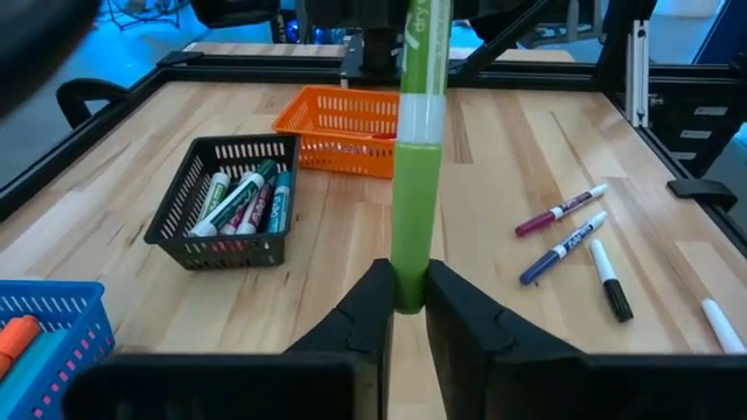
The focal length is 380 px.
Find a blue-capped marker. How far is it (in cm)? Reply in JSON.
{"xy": [553, 256], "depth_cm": 33.0}
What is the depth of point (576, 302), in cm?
30.7
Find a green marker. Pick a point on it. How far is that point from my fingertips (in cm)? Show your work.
Where the fingertips would meet: pixel (411, 280), depth ≈ 11.0 cm
Green marker: pixel (411, 266), depth ≈ 9.9 cm
Ahead = object depth − fingertip depth = 9.9 − 11.0 = -1.1 cm
Right of the fingertips ≈ -0.1 cm
Down from the fingertips ≈ -0.5 cm
Straight-line distance = √(ahead² + right² + down²) = √((-1.1)² + (-0.1)² + (-0.5)²) = 1.2 cm
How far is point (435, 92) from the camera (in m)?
0.086
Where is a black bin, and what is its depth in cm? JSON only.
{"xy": [229, 153], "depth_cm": 40.8}
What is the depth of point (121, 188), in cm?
42.4
